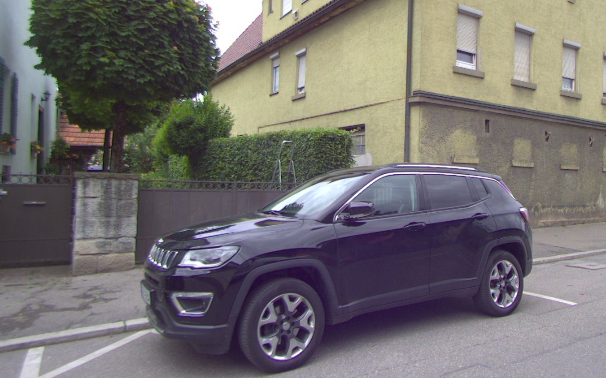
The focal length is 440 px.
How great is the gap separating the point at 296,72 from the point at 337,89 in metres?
2.99

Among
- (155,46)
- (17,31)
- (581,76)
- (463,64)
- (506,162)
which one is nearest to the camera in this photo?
(155,46)

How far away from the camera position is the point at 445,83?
9.81 m

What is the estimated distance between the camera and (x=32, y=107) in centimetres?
1181

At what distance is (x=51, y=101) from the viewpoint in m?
13.6

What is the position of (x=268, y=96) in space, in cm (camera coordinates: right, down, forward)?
(-126, -339, 1677)

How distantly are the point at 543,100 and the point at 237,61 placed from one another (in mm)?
12589

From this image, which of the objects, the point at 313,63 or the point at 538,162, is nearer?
the point at 538,162

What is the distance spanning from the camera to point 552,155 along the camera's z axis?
38.8 feet

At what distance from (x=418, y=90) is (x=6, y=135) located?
25.5ft

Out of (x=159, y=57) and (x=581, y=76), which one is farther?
(x=581, y=76)

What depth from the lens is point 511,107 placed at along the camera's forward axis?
35.7 feet

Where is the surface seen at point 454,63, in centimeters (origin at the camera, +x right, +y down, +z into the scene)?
(355, -283, 993)

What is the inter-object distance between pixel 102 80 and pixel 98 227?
2.30 m

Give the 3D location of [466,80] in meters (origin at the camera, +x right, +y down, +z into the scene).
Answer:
(3.92, -2.51, 10.12)

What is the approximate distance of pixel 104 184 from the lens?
6899mm

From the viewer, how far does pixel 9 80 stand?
851 centimetres

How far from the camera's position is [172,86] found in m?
8.03

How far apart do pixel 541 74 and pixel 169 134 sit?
38.2ft

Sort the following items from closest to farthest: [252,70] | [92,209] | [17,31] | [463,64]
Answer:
[92,209] → [17,31] → [463,64] → [252,70]

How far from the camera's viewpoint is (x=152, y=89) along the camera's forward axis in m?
8.04

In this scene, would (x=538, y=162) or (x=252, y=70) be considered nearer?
(x=538, y=162)

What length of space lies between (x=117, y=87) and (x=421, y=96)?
5914 mm
